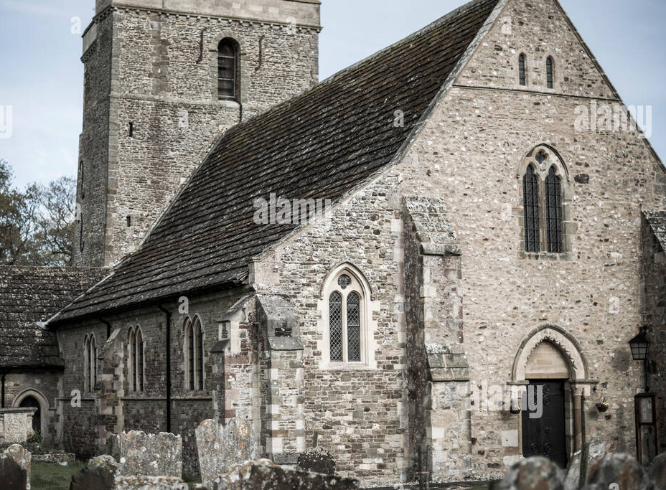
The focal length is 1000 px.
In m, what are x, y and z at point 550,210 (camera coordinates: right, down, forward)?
(4.99, -0.79, 23.08)

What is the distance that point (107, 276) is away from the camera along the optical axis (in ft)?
109

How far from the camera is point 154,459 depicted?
17415 millimetres

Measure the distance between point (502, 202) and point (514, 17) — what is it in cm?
429

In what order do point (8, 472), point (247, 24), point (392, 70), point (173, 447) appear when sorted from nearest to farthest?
point (8, 472)
point (173, 447)
point (392, 70)
point (247, 24)

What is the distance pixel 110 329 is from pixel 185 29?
12.3 meters

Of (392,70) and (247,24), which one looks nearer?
(392,70)

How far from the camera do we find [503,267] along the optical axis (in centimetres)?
2224

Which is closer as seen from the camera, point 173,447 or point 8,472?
point 8,472

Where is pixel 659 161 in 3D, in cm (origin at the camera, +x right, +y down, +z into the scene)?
(777, -200, 2412)

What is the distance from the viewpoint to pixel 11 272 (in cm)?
3401

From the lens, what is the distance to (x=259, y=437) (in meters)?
19.7

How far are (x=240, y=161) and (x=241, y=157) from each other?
26cm

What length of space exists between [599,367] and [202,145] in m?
17.2

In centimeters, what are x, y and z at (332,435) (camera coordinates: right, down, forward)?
(-1, 384, 2017)

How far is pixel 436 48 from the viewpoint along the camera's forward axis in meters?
24.4

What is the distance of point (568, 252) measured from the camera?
904 inches

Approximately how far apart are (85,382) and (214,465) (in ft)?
47.0

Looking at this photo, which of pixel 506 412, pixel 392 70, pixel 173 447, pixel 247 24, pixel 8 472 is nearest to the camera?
pixel 8 472

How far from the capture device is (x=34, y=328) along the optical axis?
32.3m

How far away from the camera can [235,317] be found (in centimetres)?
1979

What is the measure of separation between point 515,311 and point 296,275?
204 inches

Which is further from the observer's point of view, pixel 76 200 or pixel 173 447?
pixel 76 200
